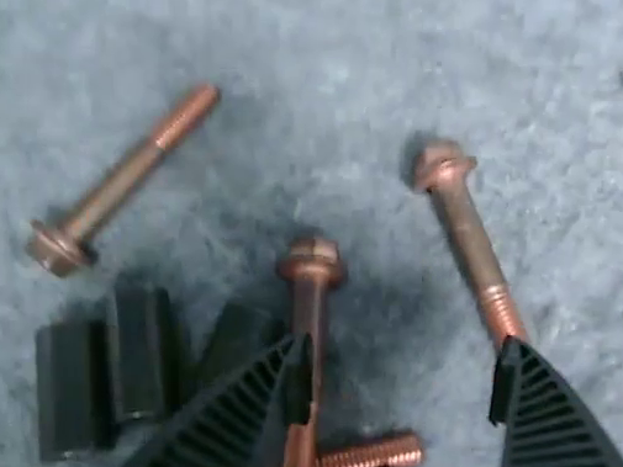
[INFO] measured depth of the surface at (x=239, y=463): 3.5 inches
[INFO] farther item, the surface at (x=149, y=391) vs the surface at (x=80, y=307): the surface at (x=80, y=307)
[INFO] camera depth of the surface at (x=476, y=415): 5.7 inches
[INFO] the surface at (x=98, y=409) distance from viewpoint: 5.8 inches
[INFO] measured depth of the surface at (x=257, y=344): 5.8 inches
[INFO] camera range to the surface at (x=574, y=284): 6.1 inches
